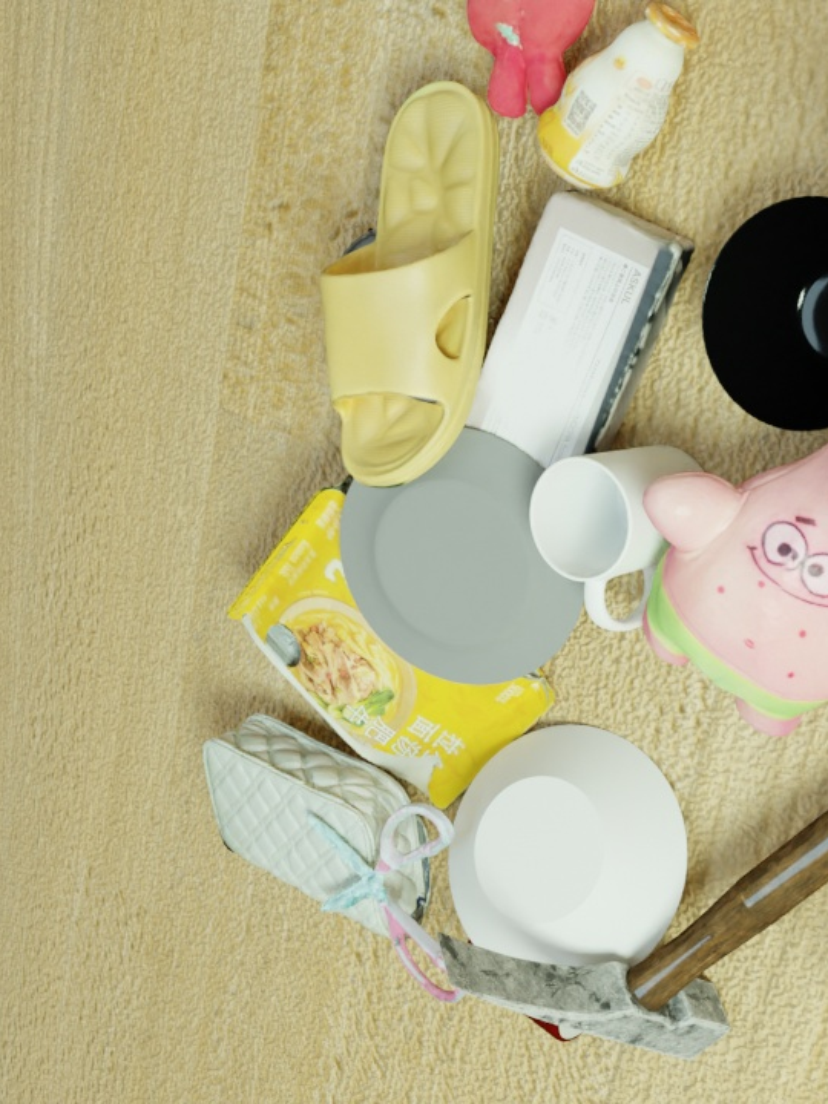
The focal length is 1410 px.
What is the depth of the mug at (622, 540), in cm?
85.7
